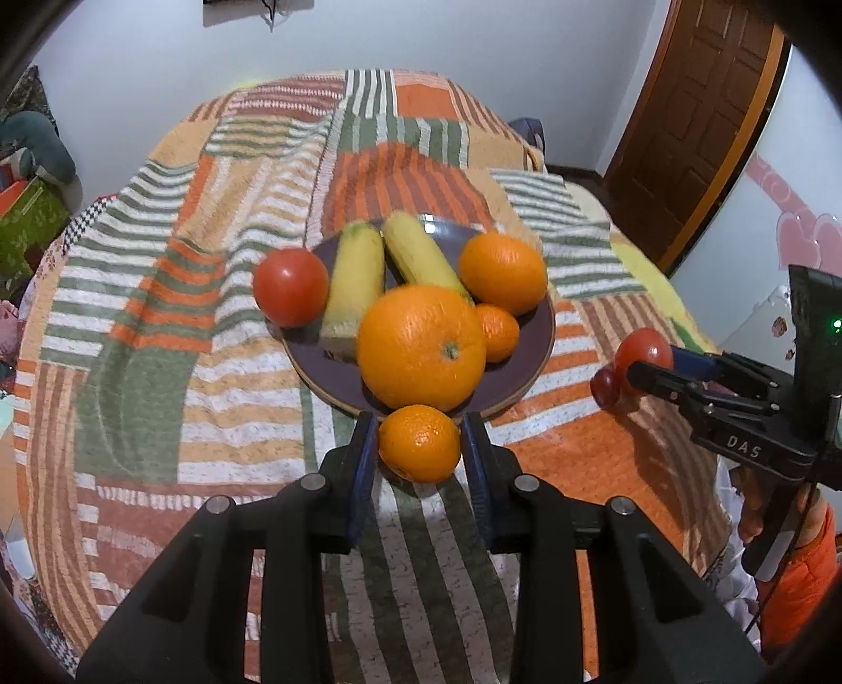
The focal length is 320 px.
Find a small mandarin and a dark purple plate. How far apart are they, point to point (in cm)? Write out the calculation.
Small mandarin: at (418, 442), depth ≈ 11.3 cm
Dark purple plate: at (533, 362), depth ≈ 19.7 cm
Difference in the image plane ≈ 7.5 cm
Depth difference = 19.7 - 11.3 = 8.4 cm
Straight-line distance = √(difference in the image plane² + depth difference²) = √(7.5² + 8.4²) = 11.3 cm
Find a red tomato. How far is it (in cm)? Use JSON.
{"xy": [291, 287], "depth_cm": 16.8}
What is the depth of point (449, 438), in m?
0.117
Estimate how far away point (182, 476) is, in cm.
13.3
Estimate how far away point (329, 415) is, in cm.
17.5
